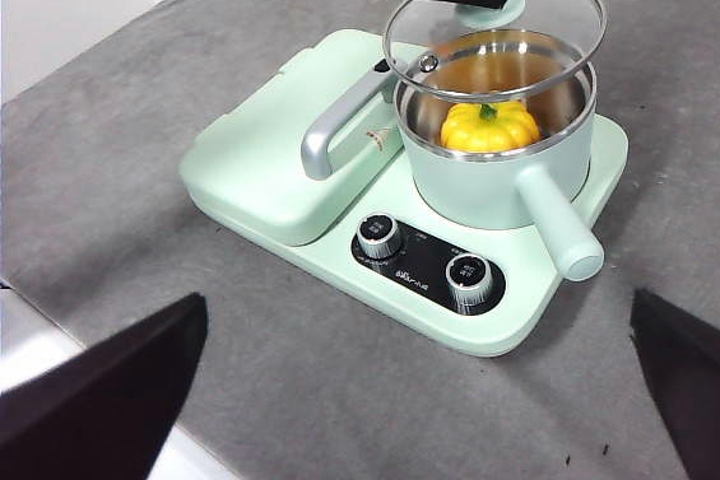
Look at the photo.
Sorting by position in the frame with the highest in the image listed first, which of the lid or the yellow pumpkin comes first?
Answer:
the lid
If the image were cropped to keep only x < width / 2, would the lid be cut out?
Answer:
yes
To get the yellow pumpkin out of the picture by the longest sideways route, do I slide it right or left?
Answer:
left
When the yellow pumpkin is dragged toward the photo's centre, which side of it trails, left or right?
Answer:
right
